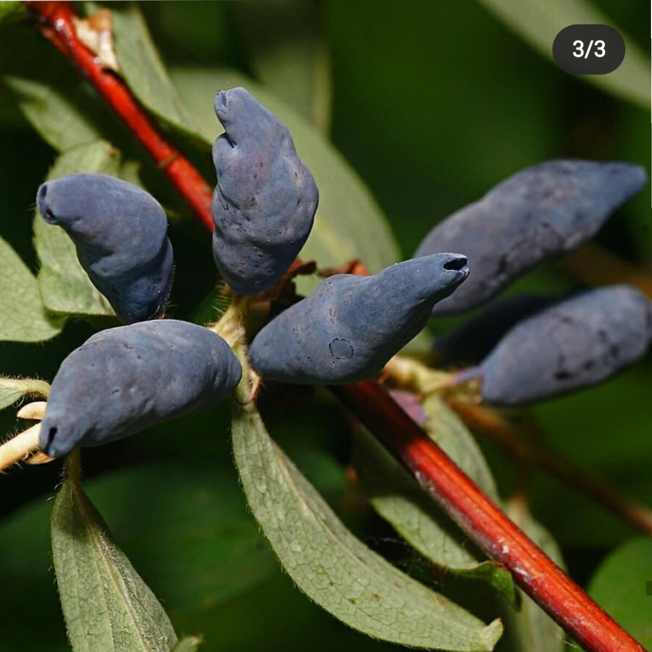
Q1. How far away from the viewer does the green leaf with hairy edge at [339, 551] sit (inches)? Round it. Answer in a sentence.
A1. The green leaf with hairy edge at [339, 551] sits about 6 inches away.

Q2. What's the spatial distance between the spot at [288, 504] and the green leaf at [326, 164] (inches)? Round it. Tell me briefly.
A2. approx 2 inches

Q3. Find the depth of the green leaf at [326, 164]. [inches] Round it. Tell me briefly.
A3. Estimated at 7 inches.

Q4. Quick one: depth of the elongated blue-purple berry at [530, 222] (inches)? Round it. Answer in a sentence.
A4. It's 6 inches away.

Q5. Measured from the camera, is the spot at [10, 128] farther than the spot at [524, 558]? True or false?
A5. True

